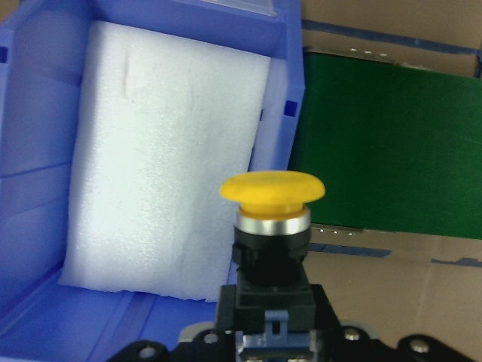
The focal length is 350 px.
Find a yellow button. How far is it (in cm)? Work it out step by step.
Location: (276, 195)
Opposite edges: (221, 195), (324, 195)
Size in pixels = 324 - 221 = 103 px
True size ≈ 3.9 cm
Depth = focal length × true size / size in pixels = 350 × 3.9 / 103 = 13.3 cm
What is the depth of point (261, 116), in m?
0.333
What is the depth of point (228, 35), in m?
0.322
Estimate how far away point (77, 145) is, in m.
0.332
